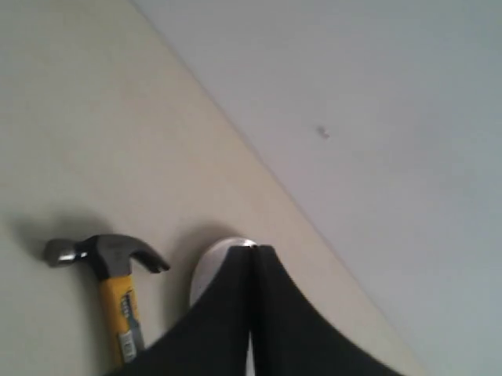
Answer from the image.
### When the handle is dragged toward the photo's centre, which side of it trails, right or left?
left

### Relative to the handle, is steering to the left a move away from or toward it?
toward

